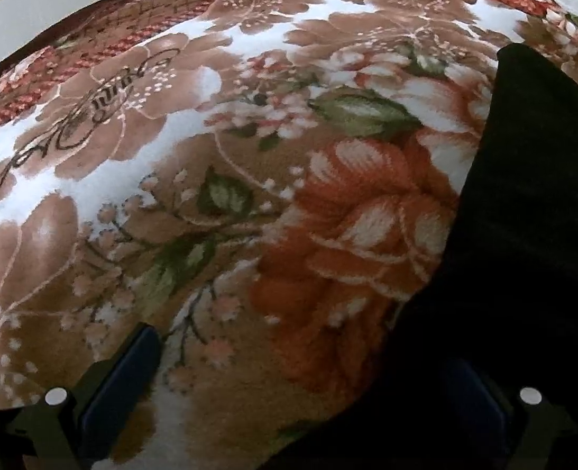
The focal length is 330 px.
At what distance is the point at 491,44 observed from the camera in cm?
26.1

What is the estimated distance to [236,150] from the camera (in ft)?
0.549

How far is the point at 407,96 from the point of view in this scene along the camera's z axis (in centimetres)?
18.8

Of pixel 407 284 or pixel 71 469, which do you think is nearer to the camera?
pixel 71 469

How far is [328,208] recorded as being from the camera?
0.141 meters

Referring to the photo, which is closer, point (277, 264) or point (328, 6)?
point (277, 264)

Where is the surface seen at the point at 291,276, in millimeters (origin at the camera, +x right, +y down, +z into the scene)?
(1, 16, 123)

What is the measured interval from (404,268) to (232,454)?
92 mm

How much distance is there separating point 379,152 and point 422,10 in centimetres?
31.0

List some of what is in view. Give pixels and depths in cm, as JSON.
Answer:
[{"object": "blanket", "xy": [188, 191], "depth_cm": 15.4}]

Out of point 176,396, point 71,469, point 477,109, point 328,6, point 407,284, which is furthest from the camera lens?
point 328,6

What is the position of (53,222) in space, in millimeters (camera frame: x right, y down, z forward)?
(-133, -8, 148)

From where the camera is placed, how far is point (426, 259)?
0.406ft

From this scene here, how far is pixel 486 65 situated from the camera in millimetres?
223

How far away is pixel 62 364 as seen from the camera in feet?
0.325

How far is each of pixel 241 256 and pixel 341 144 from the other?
8.0 centimetres

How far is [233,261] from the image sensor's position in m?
0.128

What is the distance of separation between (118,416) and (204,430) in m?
0.028
